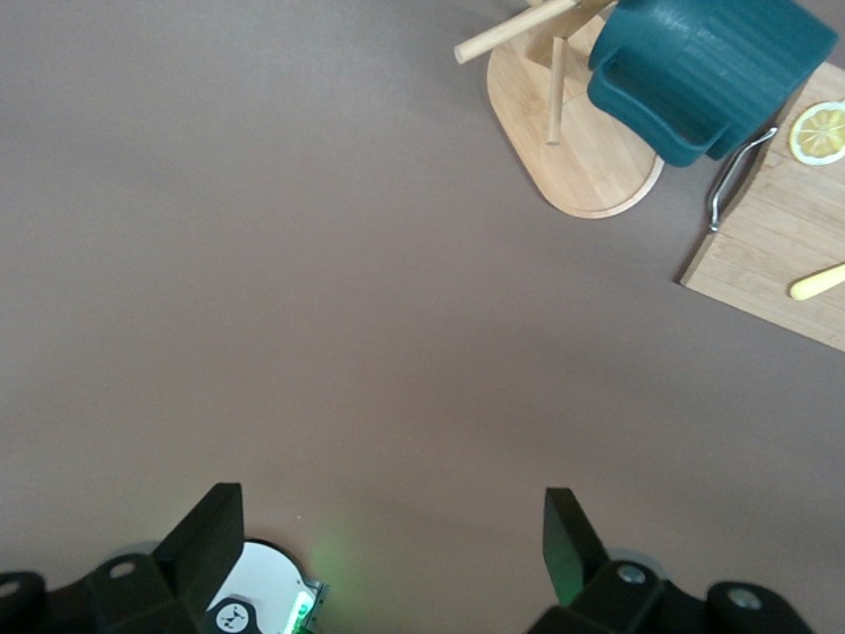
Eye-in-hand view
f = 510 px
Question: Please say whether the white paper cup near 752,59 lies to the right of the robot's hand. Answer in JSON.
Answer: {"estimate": null}

